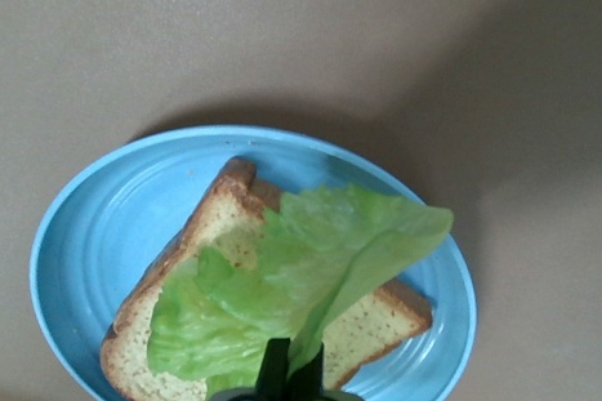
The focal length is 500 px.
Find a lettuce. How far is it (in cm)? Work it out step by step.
Position in the image: (290, 289)
Endpoints: (164, 371), (402, 196)
Span in the image = √((402 − 164)² + (371 − 196)²) = 295 px
True span ≈ 10.1 cm
Depth = focal length × true span ÷ span in the image = 500 × 10.1 ÷ 295 = 17.1 cm
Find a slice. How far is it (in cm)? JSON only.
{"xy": [359, 329], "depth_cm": 22.2}
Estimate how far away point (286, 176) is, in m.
0.207
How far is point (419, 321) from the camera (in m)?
0.219
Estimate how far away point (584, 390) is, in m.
0.273
